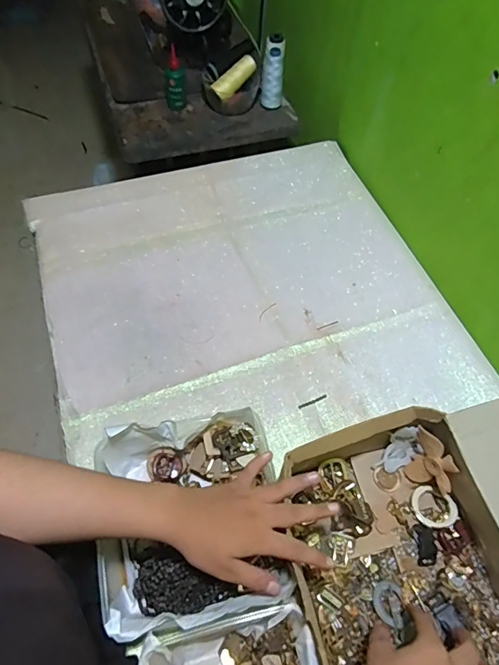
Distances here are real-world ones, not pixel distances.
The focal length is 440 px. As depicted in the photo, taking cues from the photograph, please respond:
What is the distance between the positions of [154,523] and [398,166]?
2.143 feet

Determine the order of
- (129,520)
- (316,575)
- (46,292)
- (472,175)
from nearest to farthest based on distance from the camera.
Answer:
(129,520)
(316,575)
(472,175)
(46,292)

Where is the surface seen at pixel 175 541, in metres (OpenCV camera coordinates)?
(-0.065, 0.184, 0.384)

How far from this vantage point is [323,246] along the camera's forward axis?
0.75 m

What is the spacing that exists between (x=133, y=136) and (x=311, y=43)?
1.316ft

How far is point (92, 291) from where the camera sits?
68.3 cm

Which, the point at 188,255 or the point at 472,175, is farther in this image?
the point at 188,255

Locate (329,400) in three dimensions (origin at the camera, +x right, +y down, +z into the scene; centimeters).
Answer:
(11.0, 9.4, 60.3)

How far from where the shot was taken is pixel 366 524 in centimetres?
49.4

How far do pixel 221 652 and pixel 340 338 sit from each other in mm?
415

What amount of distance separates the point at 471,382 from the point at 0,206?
182.8 centimetres

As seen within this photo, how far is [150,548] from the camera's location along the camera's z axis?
0.50 metres

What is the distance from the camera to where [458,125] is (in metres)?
0.58

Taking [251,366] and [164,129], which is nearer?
[251,366]

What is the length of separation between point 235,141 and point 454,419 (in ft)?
2.32

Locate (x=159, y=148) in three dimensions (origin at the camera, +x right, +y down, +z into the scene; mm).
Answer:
(-181, -370, 880)

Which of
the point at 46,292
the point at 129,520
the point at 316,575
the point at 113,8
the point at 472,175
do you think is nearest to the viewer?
the point at 129,520

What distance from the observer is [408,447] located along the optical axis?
1.759ft

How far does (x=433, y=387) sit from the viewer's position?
0.61m

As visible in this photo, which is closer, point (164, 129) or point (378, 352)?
point (378, 352)

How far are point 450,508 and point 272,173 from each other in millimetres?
628

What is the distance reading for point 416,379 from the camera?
624mm

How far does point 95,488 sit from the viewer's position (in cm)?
37.1
